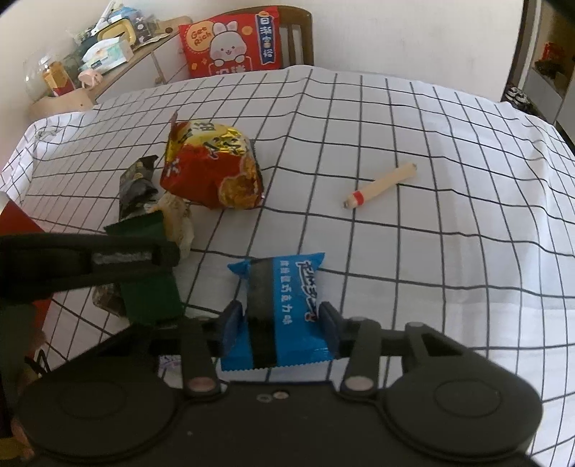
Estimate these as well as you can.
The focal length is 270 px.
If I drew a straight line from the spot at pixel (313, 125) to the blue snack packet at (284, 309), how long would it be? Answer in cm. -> 22.3 cm
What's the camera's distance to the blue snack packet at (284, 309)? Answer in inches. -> 5.1 in
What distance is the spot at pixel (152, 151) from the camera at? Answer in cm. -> 30.1 cm
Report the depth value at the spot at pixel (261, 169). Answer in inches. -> 9.8 in
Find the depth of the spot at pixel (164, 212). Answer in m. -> 0.194 m
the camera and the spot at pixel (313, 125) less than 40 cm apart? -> Yes
